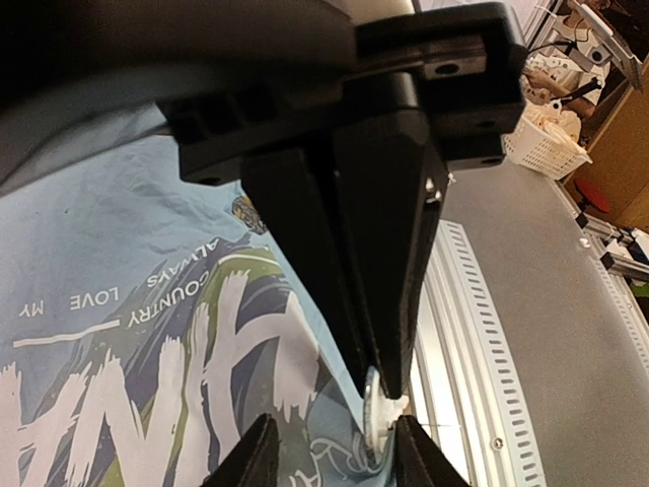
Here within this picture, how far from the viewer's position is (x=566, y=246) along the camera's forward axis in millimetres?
507

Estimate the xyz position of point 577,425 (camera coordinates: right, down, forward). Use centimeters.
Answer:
(26.3, 18.5, 27.0)

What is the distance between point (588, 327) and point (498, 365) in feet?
0.71

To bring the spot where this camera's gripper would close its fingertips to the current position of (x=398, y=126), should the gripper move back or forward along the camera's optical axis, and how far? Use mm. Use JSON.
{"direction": "back", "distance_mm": 28}

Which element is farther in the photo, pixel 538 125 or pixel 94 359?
pixel 538 125

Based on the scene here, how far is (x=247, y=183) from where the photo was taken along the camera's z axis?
0.263ft

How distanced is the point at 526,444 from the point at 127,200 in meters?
0.45

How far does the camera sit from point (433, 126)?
0.09 meters

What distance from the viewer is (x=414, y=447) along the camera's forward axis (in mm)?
72

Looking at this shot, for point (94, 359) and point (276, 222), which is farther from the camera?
point (94, 359)

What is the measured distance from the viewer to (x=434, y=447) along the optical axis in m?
0.07

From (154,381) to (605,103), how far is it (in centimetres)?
310.6

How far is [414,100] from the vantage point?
65 mm

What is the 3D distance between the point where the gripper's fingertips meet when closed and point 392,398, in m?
0.02

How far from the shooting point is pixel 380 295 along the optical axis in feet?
0.27

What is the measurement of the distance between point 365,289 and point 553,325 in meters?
0.39

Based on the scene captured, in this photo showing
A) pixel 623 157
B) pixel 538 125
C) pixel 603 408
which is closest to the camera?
pixel 603 408

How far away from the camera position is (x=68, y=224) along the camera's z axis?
0.830 feet

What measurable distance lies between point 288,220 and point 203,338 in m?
0.19

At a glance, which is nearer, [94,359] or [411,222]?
[411,222]

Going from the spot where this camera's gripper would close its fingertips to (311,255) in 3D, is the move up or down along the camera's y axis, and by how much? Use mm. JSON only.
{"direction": "up", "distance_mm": 53}

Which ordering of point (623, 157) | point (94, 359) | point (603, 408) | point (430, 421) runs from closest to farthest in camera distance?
1. point (94, 359)
2. point (430, 421)
3. point (603, 408)
4. point (623, 157)

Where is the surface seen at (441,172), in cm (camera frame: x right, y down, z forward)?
(3.4, -2.5, 10.1)

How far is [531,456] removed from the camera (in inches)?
9.36

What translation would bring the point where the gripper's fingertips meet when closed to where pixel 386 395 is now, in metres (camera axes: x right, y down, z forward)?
(0.015, -0.011, 0.001)

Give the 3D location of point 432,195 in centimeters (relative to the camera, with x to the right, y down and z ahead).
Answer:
(2.9, -1.7, 9.5)

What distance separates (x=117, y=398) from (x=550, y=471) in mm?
369
